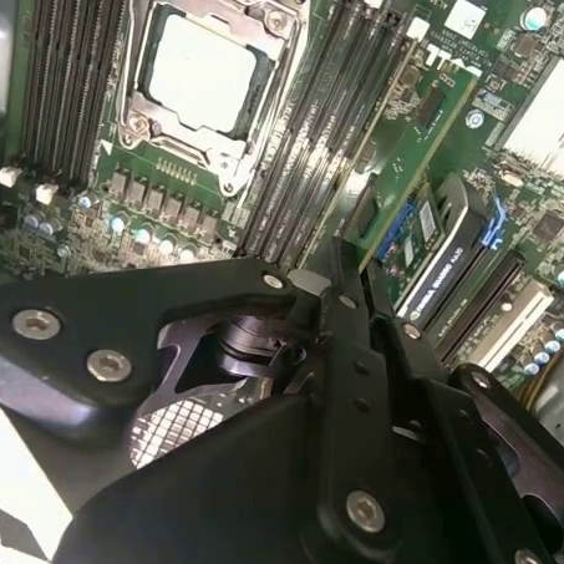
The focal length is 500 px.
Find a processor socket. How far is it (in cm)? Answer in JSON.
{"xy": [212, 71], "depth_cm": 22.2}
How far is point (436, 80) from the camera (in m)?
0.219
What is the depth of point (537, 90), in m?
0.209
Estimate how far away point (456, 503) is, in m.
0.077
